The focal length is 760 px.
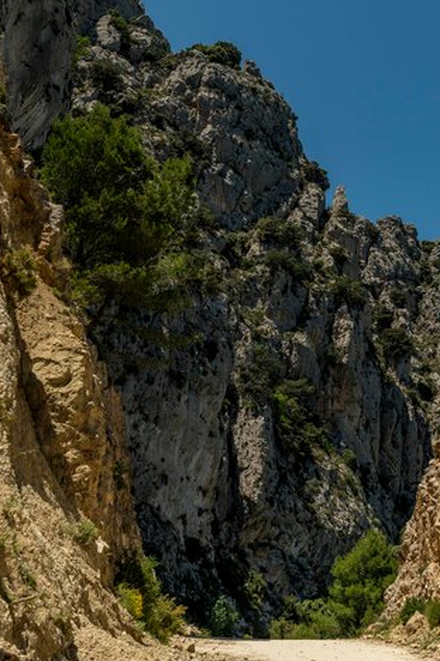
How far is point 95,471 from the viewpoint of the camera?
49.6 ft

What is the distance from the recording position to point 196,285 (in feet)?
158

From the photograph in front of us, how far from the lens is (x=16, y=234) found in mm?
16761

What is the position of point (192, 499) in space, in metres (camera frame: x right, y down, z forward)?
(-1.69, 10.42, 46.86)

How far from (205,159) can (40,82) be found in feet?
101

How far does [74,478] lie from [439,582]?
12066mm

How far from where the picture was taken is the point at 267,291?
67446 mm

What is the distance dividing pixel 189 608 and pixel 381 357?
4420 centimetres

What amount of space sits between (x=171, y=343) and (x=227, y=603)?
71.0 feet

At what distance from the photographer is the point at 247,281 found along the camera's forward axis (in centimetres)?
6712

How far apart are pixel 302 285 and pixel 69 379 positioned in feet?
184

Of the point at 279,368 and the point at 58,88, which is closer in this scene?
the point at 58,88

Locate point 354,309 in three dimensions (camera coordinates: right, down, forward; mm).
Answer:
(12820, -2010, 72520)

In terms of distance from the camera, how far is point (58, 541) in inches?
432

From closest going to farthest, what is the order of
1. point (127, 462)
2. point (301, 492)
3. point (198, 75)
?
point (127, 462) < point (301, 492) < point (198, 75)

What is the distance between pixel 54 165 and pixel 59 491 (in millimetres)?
16431

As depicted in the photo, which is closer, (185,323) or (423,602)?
(423,602)

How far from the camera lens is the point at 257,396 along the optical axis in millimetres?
59158

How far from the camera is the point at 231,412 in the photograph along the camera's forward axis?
57.4 metres

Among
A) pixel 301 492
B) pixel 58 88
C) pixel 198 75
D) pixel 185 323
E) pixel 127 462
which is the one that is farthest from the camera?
pixel 198 75

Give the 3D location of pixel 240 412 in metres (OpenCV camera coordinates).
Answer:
(1.55, 6.21, 57.85)

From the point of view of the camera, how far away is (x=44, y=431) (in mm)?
14146

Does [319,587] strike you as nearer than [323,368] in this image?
Yes
